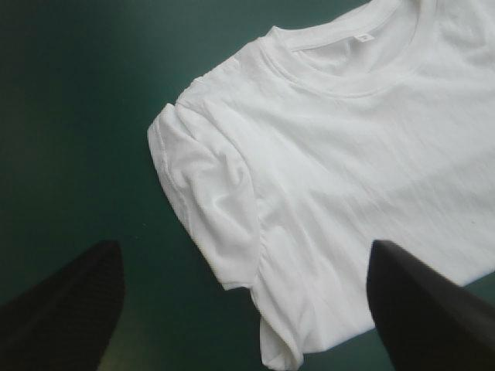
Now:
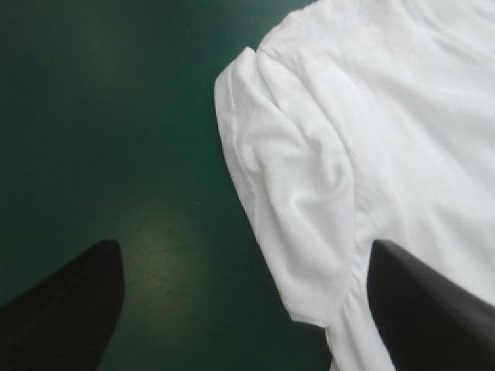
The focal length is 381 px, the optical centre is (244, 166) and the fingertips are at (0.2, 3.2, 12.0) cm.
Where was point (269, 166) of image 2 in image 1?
[193, 178]
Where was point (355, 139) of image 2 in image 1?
[248, 151]
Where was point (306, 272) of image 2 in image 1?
[229, 249]
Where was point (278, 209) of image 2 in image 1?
[204, 207]
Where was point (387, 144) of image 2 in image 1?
[271, 153]
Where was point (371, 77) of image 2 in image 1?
[254, 112]
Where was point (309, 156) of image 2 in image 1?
[220, 167]
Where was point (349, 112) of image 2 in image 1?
[242, 135]
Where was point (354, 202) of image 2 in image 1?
[254, 192]
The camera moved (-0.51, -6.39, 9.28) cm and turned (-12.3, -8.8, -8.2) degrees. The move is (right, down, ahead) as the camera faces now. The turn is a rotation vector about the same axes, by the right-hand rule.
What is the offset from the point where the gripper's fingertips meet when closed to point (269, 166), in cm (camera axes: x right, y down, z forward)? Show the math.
In image 1: (193, 178)
Lens distortion: small
With the camera's turn undone = (193, 178) rotated by (12.3, 8.8, 8.2) degrees = (256, 92)
Shift in y = 92 - 166 = -74 px
Pixels from centre = 92 - 166 = -74 px
Depth = (focal length × move down - pixels from centre × move ahead) / shift = (381 × (-6.39) - (-74) × 9.28) / (-74) = (-2434.59 - (-686.72)) / (-74) = -1747.87 / (-74) = 23.6 cm
Right of the camera = (x - centre x) × depth / focal length = (269 - 244) × 23.6 / 381 = 1.5 cm
Down from the camera = (y - centre y) × depth / focal length = (166 - 166) × 23.6 / 381 = 0.0 cm
From the fingertips = (right, down, depth) - fingertips = (1.5, 0.0, 23.6) - (0.2, 3.2, 12.0) = (1.3, -3.2, 11.6) cm
Between the fingers? no
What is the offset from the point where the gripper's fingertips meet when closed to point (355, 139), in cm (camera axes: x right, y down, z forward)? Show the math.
In image 1: (248, 151)
Lens distortion: small
With the camera's turn undone = (248, 151) rotated by (12.3, 8.8, 8.2) degrees = (316, 71)
Shift in y = 71 - 139 = -68 px
Pixels from centre = 71 - 166 = -95 px
Depth = (focal length × move down - pixels from centre × move ahead) / shift = (381 × (-6.39) - (-95) × 9.28) / (-68) = (-2434.59 - (-881.6)) / (-68) = -1552.99 / (-68) = 22.8 cm
Right of the camera = (x - centre x) × depth / focal length = (355 - 244) × 22.8 / 381 = 6.6 cm
Down from the camera = (y - centre y) × depth / focal length = (139 - 166) × 22.8 / 381 = -1.6 cm
From the fingertips = (right, down, depth) - fingertips = (6.6, -1.6, 22.8) - (0.2, 3.2, 12.0) = (6.4, -4.8, 10.8) cm
Between the fingers? no
